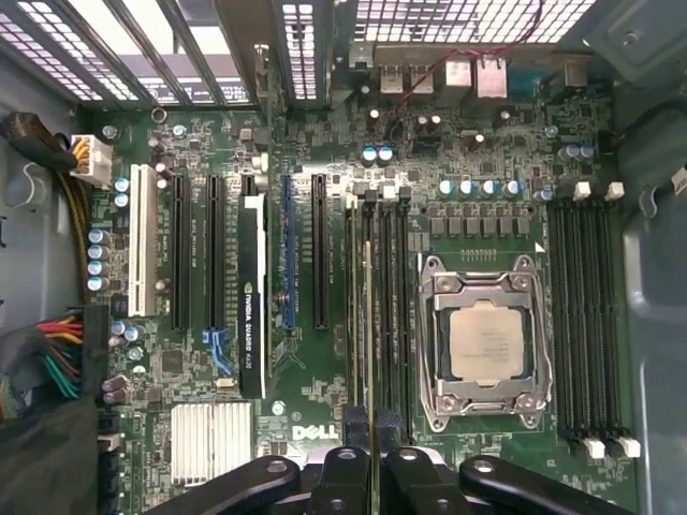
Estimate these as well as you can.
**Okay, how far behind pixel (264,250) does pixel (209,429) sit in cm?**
roughly 5.1 cm

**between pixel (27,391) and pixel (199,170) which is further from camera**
pixel (199,170)

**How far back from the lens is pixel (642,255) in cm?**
roughly 25.2 cm

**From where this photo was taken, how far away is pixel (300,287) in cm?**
roughly 25.2 cm

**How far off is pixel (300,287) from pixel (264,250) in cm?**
roughly 7.0 cm

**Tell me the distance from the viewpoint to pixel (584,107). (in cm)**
roughly 26.6 cm

